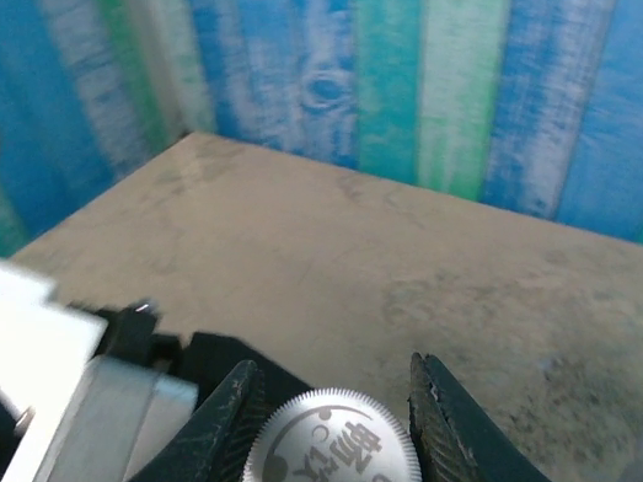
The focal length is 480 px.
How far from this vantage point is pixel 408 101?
2.048 feet

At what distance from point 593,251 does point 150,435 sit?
573 mm

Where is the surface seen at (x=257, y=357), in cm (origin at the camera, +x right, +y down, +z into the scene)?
(-2.3, 4.1, 17.4)

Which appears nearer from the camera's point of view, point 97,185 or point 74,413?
point 74,413

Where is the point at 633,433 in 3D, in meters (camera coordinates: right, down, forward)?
(0.257, 0.158, 0.395)

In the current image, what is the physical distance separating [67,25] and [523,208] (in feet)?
2.246

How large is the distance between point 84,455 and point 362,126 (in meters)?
0.642

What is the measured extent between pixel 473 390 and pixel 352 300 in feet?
0.514

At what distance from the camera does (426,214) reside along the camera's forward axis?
2.058 ft

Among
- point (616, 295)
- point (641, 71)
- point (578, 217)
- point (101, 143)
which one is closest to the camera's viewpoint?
point (641, 71)

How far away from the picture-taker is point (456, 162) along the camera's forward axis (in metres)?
0.639

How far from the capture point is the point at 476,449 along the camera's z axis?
2.59 inches

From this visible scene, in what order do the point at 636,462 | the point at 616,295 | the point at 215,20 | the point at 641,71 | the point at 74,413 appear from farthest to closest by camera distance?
the point at 215,20 > the point at 616,295 > the point at 641,71 > the point at 636,462 > the point at 74,413

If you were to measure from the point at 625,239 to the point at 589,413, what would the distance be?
0.261 meters

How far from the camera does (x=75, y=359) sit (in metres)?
0.104

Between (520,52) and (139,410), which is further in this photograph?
(520,52)

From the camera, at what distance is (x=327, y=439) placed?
0.245 feet

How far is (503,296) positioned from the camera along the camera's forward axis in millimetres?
514

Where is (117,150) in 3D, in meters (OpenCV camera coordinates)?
(-0.346, -0.154, 0.817)

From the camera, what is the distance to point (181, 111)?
881 millimetres

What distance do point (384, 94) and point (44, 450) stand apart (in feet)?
2.007

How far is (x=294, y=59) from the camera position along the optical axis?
68.2cm

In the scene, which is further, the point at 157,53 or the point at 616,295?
the point at 157,53
